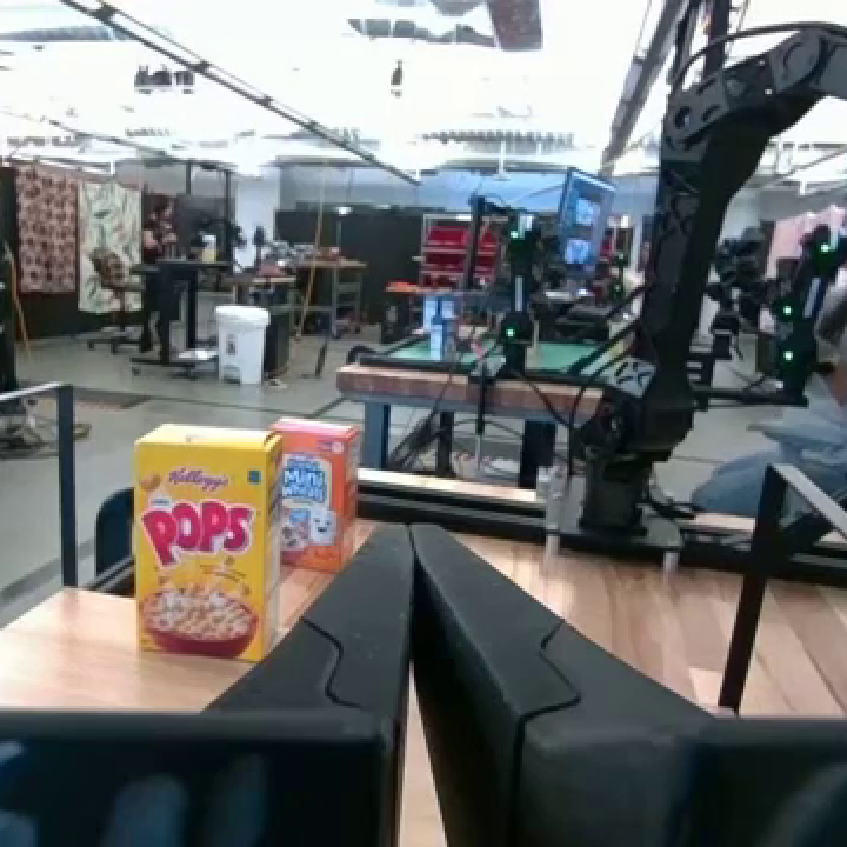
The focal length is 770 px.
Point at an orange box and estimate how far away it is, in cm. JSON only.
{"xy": [323, 445], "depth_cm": 64.2}
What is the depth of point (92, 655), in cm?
41.6
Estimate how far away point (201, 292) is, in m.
5.19
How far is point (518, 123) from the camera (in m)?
4.62
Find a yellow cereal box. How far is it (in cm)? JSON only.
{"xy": [208, 469], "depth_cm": 39.3}
